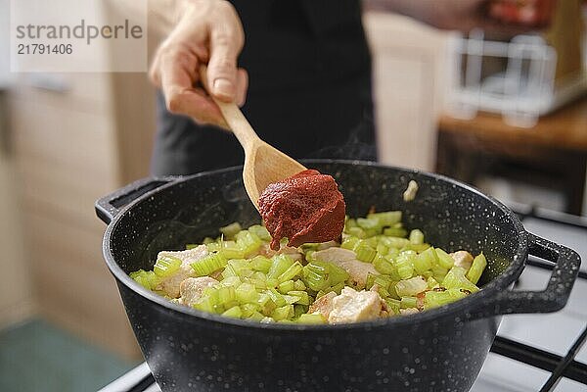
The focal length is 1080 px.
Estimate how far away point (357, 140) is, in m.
1.097
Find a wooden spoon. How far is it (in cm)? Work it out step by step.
Position in the image: (254, 151)
Opposite edges: (201, 68), (275, 181)
Span in the image = sqrt((275 - 201)**2 + (181 - 68)**2) = 135 px
Actual span ~ 9.5 cm
Distance = focal length * actual span / span in the image = 1080 * 9.5 / 135 = 76.0 cm
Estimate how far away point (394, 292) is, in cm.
69.3
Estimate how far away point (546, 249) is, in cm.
65.5
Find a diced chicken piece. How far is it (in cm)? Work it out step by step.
Position in the image: (347, 265)
Opposite edges: (318, 251), (378, 273)
Span in the image = sqrt((378 - 318)**2 + (273 - 251)**2) = 64 px
Actual span ~ 4.1 cm
Distance = focal length * actual span / span in the image = 1080 * 4.1 / 64 = 69.2 cm
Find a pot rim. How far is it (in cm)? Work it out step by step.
Position in the image: (402, 320)
Opposite edges: (106, 262), (522, 268)
Span in the image = sqrt((522 - 106)**2 + (268 - 262)**2) = 416 px
Actual span ~ 22.3 cm
Distance = focal length * actual span / span in the image = 1080 * 22.3 / 416 = 57.9 cm
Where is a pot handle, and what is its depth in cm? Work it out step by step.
Position in the image: (553, 286)
Opposite edges: (482, 316), (574, 251)
Span in the image = sqrt((574 - 482)**2 + (316 - 251)**2) = 113 px
Actual span ~ 6.1 cm
Distance = focal length * actual span / span in the image = 1080 * 6.1 / 113 = 58.3 cm
